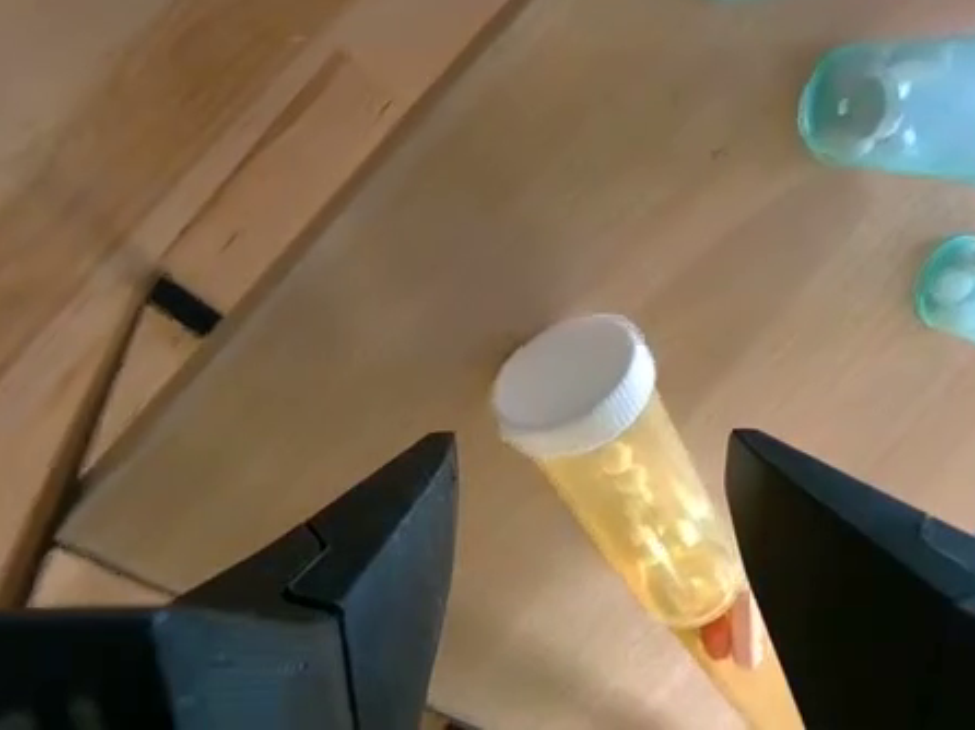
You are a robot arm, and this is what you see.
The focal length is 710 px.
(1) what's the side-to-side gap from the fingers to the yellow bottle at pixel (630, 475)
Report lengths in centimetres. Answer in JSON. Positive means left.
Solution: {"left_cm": -0.4}
